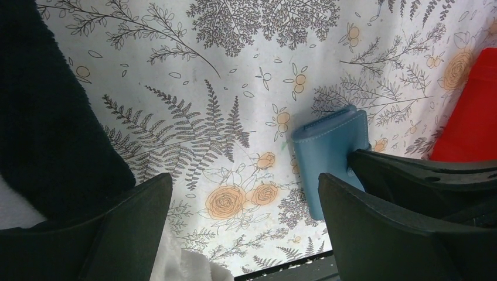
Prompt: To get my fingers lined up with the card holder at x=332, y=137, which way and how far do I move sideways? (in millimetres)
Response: right: 75

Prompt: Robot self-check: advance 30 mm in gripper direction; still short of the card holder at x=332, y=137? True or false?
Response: true

